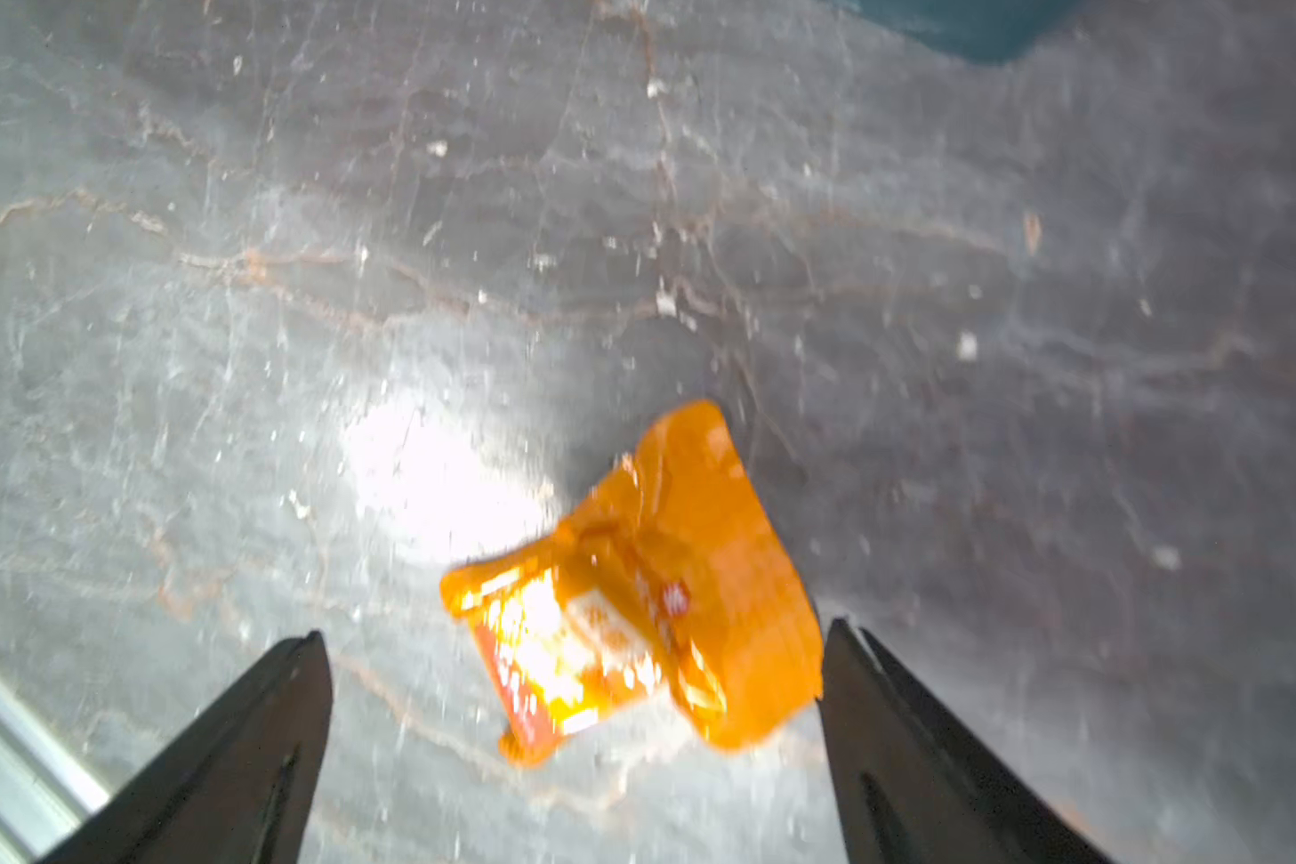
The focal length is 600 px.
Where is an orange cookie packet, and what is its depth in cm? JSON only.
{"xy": [658, 594], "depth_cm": 13.3}
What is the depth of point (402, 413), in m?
0.16
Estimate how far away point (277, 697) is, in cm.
8.2
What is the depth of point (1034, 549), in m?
0.12
